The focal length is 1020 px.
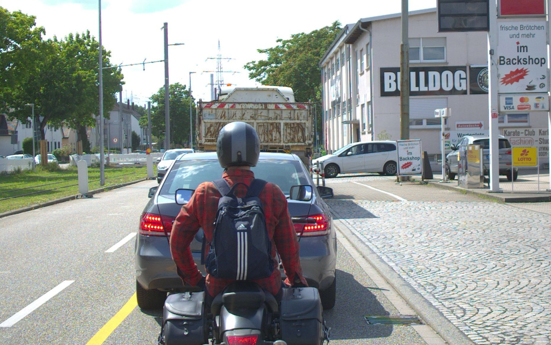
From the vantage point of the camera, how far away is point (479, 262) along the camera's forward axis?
1268 cm

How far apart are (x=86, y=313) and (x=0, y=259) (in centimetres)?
531

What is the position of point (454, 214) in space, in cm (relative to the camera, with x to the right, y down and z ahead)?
(365, 84, 2087)

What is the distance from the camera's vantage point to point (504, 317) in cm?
898

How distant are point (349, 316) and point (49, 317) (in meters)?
2.74

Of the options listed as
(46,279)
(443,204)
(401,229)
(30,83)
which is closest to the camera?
(46,279)

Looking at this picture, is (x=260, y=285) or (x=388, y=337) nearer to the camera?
(x=260, y=285)

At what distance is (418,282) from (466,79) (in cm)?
4004

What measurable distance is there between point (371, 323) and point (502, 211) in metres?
12.7

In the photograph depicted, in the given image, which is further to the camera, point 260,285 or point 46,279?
point 46,279

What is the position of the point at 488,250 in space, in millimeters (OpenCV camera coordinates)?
(2944, 1070, 14148)

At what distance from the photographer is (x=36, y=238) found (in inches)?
687

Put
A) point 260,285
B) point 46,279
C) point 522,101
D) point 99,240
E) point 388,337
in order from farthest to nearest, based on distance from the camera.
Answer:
point 522,101
point 99,240
point 46,279
point 388,337
point 260,285

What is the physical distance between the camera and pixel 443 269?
12.4 m

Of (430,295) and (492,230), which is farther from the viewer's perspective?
(492,230)

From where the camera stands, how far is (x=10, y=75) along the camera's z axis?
59.9 m

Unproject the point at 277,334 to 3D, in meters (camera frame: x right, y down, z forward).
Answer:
(0.01, 0.80, 5.11)

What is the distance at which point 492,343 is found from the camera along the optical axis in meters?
7.90

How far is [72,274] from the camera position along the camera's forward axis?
12.4m

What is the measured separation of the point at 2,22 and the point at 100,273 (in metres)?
49.0

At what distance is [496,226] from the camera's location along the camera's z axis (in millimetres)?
17613

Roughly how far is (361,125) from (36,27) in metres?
19.8

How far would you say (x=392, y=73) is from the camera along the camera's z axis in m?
50.0
